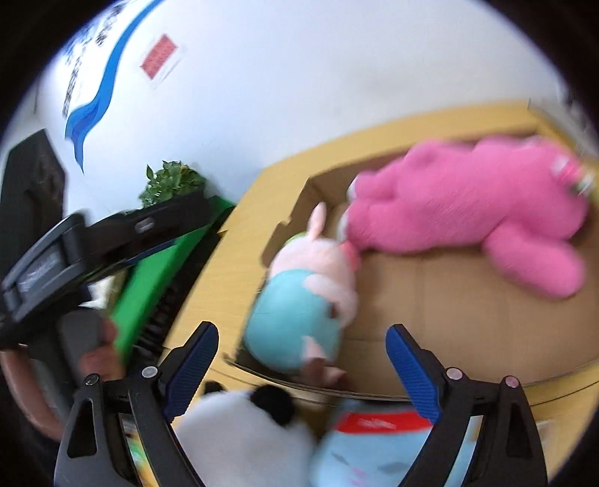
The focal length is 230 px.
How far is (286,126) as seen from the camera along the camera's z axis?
777 millimetres

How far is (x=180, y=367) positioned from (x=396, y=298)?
9.55 inches

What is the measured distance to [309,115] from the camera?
0.722 metres

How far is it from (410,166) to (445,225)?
8.6cm

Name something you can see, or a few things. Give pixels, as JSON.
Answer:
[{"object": "panda plush", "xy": [247, 435]}, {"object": "light-blue plush", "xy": [374, 453]}]

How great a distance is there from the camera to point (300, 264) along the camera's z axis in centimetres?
23.3

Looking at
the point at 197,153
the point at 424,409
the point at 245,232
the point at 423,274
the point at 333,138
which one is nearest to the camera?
the point at 424,409

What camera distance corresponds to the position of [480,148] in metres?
0.196

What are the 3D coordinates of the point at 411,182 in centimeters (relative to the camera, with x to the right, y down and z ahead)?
(13.1, -8.9, 24.3)

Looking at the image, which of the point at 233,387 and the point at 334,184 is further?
the point at 334,184

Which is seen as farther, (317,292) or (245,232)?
(245,232)

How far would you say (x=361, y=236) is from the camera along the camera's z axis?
0.317 m

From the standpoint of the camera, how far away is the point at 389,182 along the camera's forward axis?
0.977 ft

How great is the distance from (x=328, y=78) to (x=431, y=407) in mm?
847

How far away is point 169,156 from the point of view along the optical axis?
0.986 meters

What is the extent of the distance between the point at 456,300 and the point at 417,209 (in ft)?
0.384

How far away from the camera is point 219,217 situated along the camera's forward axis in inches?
45.15

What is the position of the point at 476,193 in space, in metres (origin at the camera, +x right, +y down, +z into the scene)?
(0.193, -0.070, 0.191)
